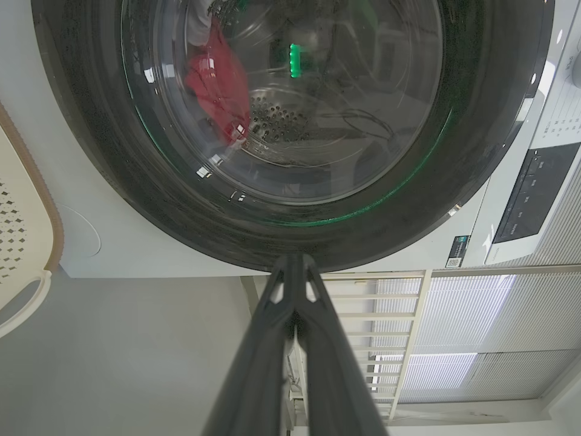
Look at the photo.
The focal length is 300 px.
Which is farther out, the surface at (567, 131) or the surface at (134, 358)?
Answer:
The surface at (134, 358).
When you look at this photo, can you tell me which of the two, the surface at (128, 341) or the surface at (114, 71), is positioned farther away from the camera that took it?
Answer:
The surface at (128, 341).
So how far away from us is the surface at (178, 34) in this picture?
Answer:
33.5 centimeters.
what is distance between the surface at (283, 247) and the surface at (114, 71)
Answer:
27.8 centimeters.
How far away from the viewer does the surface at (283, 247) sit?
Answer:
41.3 centimeters.
